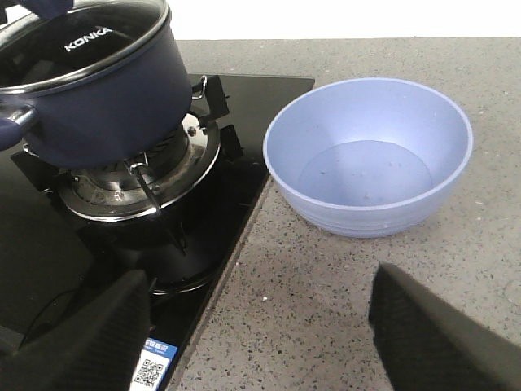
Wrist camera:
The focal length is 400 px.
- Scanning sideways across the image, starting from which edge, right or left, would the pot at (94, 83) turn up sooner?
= left
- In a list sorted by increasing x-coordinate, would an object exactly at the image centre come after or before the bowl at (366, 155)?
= before
